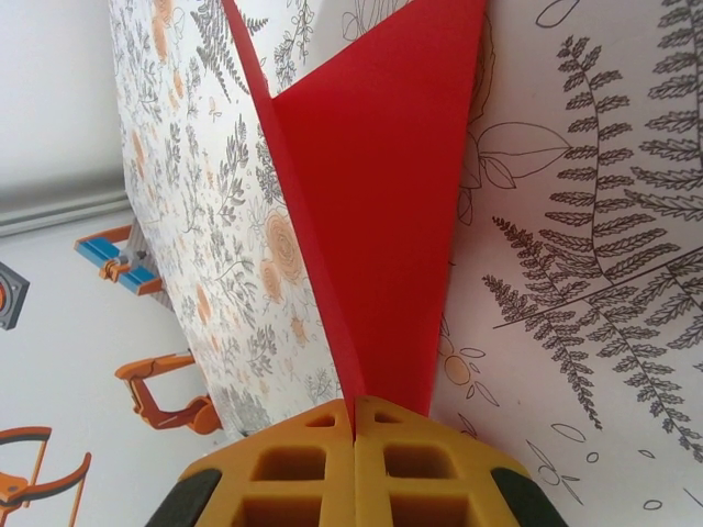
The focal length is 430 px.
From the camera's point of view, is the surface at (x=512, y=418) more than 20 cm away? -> no
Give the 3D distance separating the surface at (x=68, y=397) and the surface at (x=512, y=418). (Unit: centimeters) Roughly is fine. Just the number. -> 70
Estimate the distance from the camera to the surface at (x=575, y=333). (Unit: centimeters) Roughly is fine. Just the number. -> 11
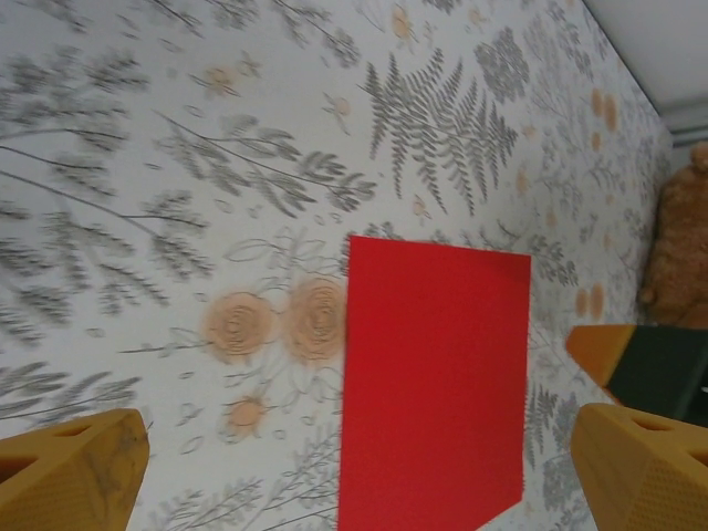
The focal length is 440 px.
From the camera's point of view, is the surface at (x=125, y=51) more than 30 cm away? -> no
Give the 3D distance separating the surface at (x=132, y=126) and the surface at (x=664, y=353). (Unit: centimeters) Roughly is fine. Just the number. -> 26
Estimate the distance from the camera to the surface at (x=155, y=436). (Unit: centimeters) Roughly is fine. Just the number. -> 16
